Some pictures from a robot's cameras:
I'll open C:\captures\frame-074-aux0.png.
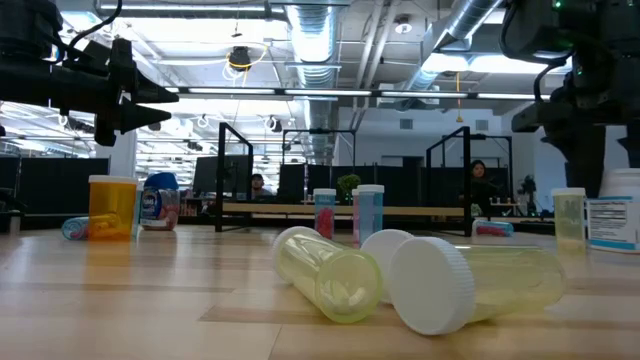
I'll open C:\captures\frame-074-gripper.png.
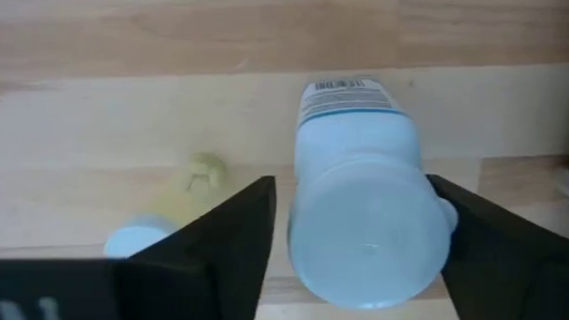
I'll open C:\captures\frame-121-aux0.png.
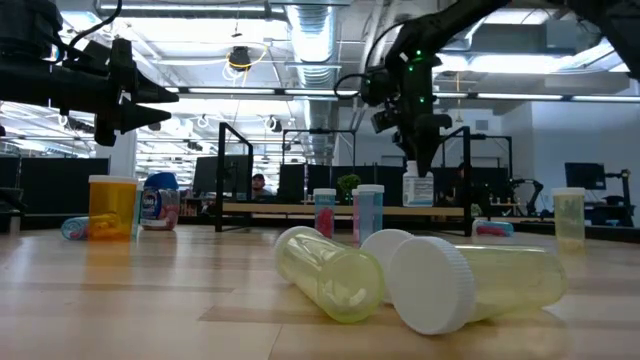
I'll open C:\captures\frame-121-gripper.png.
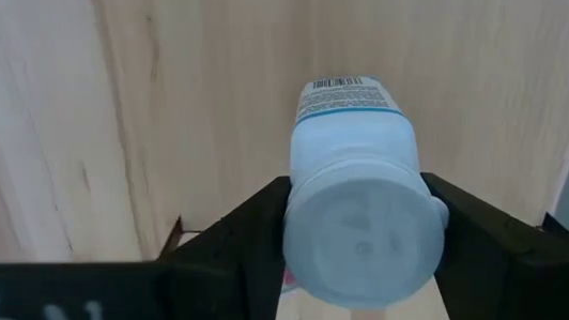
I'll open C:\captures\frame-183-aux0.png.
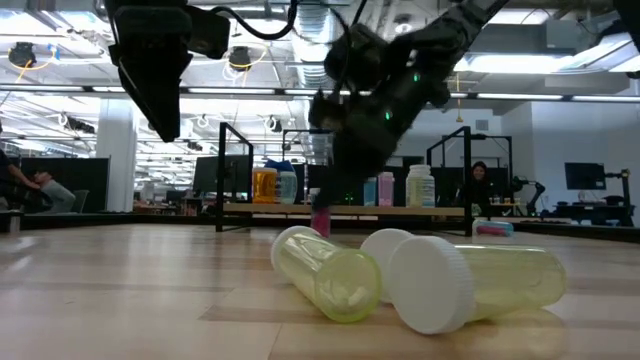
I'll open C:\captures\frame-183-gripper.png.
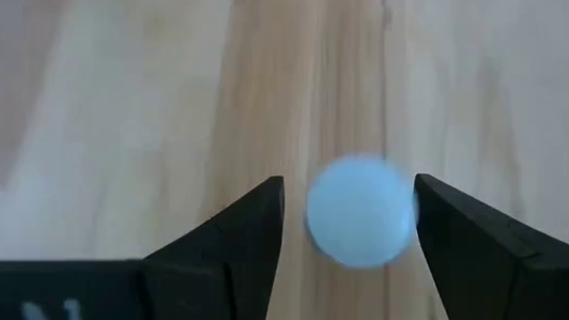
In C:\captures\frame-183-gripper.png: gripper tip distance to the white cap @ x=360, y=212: 1.1 inches
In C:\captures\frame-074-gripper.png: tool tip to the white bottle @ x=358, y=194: 1.5 inches
